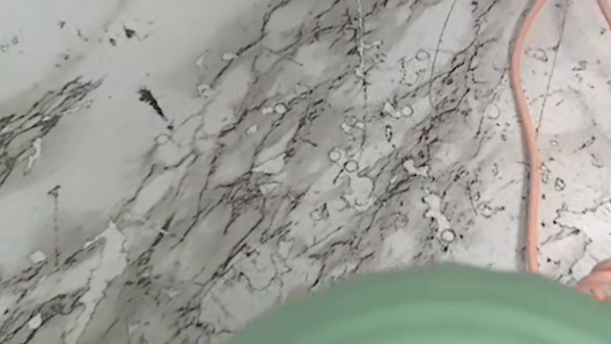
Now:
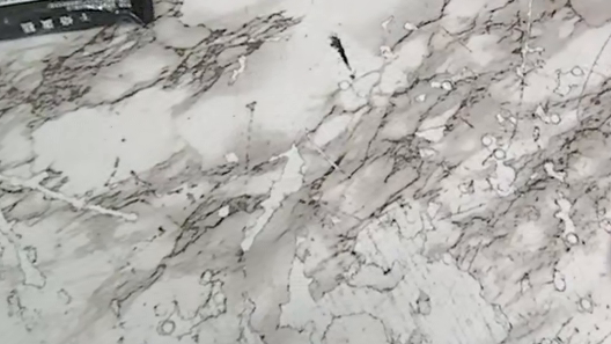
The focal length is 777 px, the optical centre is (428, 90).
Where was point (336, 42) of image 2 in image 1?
[145, 95]
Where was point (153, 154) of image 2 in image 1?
out of view
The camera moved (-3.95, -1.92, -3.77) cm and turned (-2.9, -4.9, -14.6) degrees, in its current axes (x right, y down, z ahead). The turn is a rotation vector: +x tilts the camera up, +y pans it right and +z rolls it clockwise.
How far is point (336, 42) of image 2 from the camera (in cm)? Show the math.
In image 1: (145, 95)
Lens distortion: small
With the camera's turn undone = (145, 95) rotated by (2.9, 4.9, 14.6) degrees = (229, -5)
Parallax in x = 229 − 336 = -107 px
Pixels from centre = 229 − 428 = -199 px
Depth = (focal length × move right − pixels from centre × move ahead) / parallax = (777 × (-3.95) − (-199) × (-3.77)) / (-107) = (-3069.15 − 750.23) / (-107) = -3819.38 / (-107) = 35.7 cm
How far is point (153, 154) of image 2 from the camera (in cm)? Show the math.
In image 1: out of view, so can't triangulate
Depth ≈ 31.9 cm
